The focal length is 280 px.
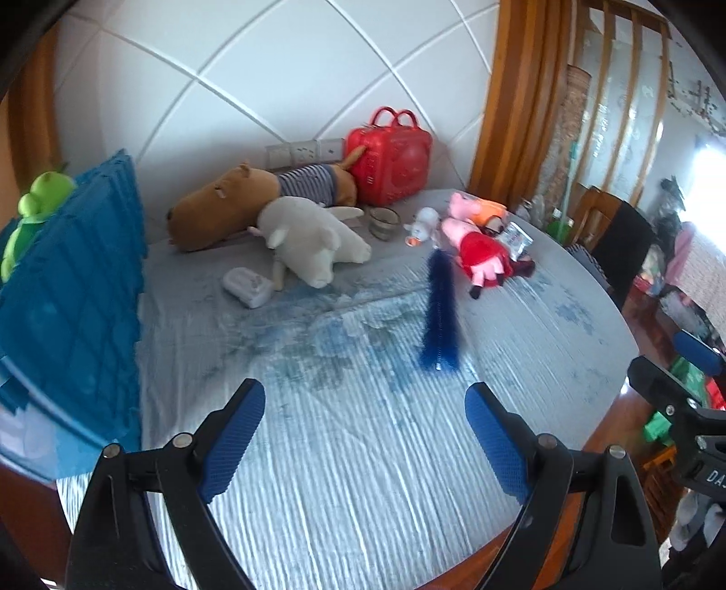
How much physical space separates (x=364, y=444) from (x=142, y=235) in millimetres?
591

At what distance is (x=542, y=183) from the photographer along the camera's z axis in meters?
1.208

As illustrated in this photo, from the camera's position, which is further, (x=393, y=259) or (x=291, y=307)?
(x=393, y=259)

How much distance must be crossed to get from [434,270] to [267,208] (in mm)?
391

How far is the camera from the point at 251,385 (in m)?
0.102

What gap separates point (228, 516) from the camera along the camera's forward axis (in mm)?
243

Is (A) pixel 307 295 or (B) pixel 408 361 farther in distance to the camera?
(A) pixel 307 295

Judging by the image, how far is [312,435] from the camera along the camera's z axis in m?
0.341

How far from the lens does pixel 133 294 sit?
34.7cm

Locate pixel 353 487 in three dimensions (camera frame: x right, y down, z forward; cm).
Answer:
(-1.1, 22.4, 29.5)

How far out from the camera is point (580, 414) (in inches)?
14.35

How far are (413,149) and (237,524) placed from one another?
93.8 cm

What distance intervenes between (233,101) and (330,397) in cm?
77.7

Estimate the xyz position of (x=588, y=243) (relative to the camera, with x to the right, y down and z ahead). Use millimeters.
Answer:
(1141, -321, 1035)

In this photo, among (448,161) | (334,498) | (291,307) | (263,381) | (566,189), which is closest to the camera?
(334,498)

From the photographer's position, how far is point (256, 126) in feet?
2.087

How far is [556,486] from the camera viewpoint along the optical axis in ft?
0.158

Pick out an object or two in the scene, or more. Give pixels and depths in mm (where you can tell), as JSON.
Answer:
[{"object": "white plush", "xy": [308, 240], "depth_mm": 509}, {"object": "glass cup", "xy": [384, 223]}, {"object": "red-dressed pig doll", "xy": [480, 256], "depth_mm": 550}, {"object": "green frog plush", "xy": [38, 204]}, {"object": "red case", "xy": [389, 159], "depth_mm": 671}, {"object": "small white box", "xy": [247, 285], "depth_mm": 492}]
